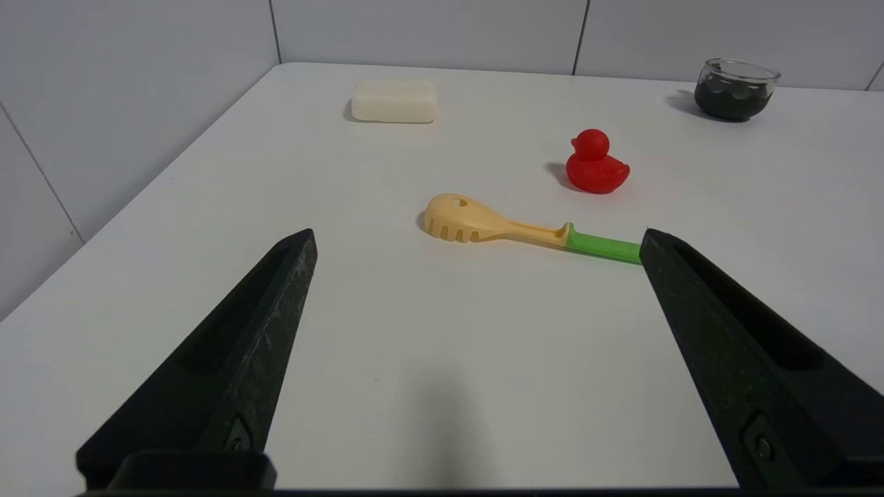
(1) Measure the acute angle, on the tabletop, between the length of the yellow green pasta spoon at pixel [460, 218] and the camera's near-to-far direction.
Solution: 82 degrees
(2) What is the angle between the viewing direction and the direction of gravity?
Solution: 50 degrees
